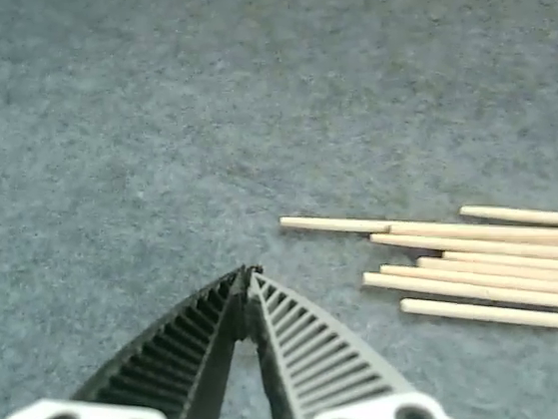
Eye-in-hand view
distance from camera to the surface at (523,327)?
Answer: The camera is 20.6 centimetres from the surface at (523,327).
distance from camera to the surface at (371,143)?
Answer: The camera is 25.6 centimetres from the surface at (371,143).
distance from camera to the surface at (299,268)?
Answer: The camera is 21.3 centimetres from the surface at (299,268).
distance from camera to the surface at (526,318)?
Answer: The camera is 20.5 centimetres from the surface at (526,318).
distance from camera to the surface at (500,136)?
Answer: The camera is 26.4 centimetres from the surface at (500,136).
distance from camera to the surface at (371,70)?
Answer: The camera is 28.7 centimetres from the surface at (371,70).
